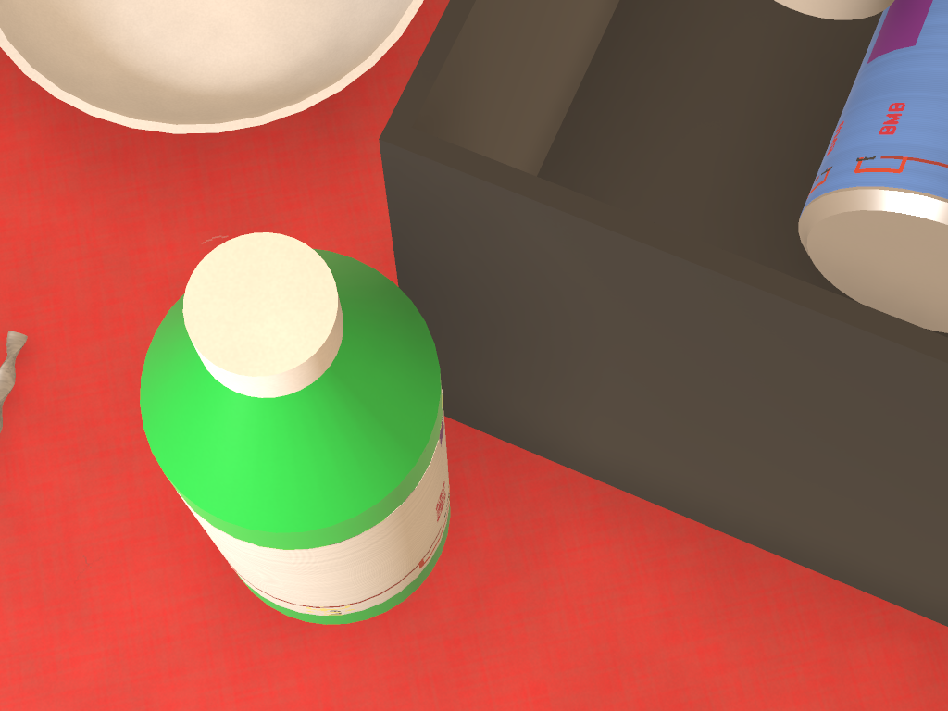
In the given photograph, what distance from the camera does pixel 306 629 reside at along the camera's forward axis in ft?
1.460

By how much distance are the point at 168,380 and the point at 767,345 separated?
4.98 inches

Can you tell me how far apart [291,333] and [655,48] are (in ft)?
0.804

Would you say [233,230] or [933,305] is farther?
[233,230]

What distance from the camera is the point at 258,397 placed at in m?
0.314

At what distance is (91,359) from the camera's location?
0.473 metres

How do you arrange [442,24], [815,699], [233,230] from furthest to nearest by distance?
1. [233,230]
2. [815,699]
3. [442,24]

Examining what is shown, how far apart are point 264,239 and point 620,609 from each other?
0.189m

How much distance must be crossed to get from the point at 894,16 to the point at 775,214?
7.0cm

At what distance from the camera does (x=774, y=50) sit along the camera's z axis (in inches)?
19.85

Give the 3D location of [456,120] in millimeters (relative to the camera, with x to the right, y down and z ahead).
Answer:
(-4, -52, 346)

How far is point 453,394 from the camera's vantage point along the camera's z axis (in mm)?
443

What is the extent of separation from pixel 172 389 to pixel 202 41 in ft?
0.675

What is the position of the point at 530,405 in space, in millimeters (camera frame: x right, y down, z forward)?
(15, 14, 422)

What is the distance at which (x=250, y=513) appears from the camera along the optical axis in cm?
33.5

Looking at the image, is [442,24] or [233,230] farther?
[233,230]

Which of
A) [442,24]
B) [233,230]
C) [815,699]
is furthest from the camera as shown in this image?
[233,230]

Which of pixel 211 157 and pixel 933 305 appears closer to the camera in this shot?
pixel 933 305

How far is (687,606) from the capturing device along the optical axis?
44.7cm

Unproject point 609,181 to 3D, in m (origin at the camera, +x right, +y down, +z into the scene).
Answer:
(0.043, -0.054, 0.489)

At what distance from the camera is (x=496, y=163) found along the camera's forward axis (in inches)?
12.03

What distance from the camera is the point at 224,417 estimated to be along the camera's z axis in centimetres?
32.1

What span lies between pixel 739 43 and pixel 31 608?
0.922ft
